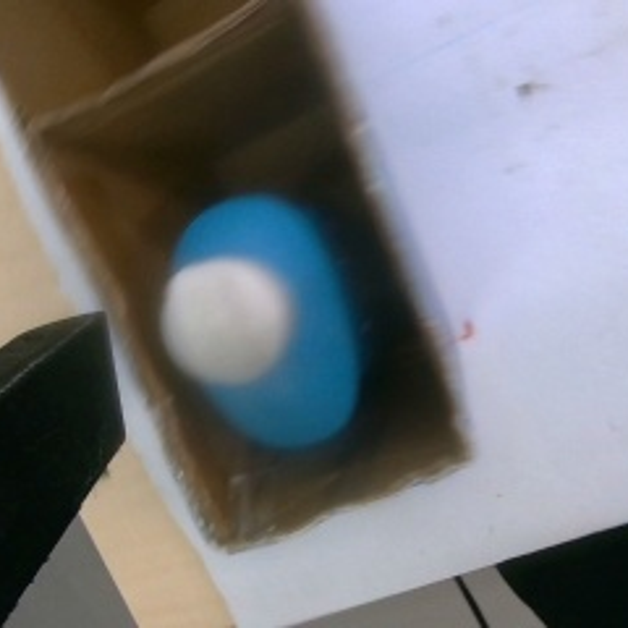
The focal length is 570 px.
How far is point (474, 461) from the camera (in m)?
0.343
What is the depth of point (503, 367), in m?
0.331
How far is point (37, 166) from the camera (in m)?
0.176
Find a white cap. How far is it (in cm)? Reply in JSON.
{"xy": [226, 317], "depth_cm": 14.3}
